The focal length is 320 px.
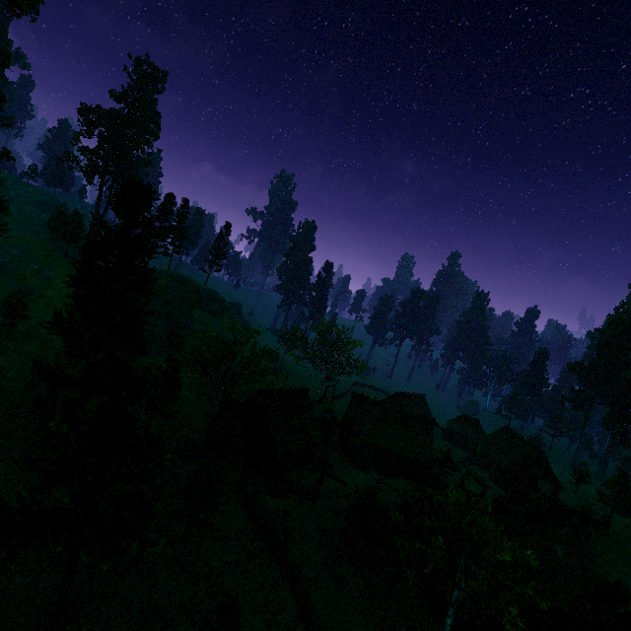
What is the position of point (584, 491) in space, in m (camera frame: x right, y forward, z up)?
(52.00, 61.06, -34.06)

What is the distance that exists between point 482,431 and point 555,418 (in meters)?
26.2

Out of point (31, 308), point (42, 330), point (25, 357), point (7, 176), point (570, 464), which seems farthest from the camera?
point (7, 176)

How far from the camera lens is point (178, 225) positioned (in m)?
69.6

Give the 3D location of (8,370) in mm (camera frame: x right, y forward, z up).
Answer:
(-33797, 34719, -6022)

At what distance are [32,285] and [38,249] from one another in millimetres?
10914

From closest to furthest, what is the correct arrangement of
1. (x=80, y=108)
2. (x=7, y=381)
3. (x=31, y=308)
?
(x=7, y=381)
(x=31, y=308)
(x=80, y=108)

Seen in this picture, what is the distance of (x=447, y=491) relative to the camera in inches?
896

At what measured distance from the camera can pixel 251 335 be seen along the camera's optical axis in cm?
3130

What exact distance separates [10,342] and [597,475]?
104937 millimetres

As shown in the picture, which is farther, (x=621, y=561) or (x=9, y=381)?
(x=621, y=561)

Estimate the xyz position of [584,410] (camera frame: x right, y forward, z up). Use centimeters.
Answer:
(6121, 7188, -2167)

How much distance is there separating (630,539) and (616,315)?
46570mm

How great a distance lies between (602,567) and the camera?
3647cm

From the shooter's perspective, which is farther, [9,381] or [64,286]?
[64,286]

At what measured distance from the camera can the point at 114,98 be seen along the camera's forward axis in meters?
67.9

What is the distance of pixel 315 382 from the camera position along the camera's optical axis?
76.5 metres

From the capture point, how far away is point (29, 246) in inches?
2180

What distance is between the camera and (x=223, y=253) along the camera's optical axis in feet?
252

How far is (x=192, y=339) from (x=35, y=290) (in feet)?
78.9

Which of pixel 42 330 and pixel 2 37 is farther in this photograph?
pixel 2 37

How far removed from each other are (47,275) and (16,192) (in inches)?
1864

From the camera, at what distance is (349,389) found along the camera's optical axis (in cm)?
7669
